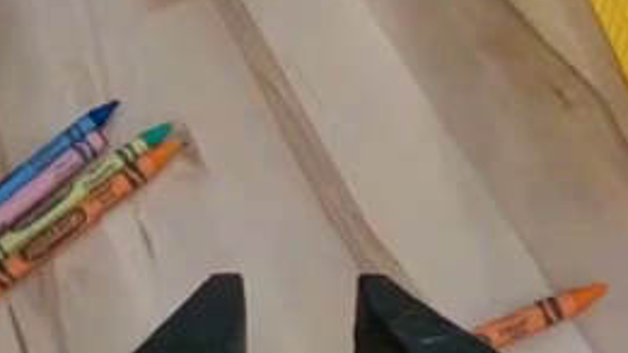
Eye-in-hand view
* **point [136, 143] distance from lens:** 12 in
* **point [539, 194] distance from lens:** 11 in
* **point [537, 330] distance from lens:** 10 in
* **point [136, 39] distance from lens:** 13 in
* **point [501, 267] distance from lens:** 11 in
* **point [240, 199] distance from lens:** 11 in
